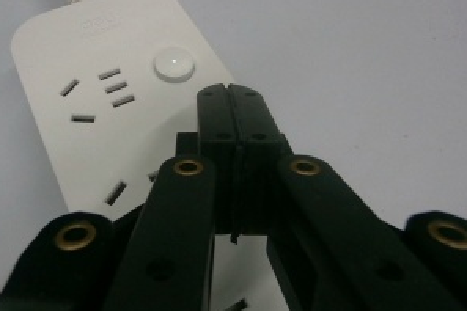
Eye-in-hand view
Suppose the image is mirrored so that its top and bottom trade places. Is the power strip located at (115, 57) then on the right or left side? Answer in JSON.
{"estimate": "left"}
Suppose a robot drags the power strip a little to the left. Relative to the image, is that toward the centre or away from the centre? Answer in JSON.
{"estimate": "away from the centre"}
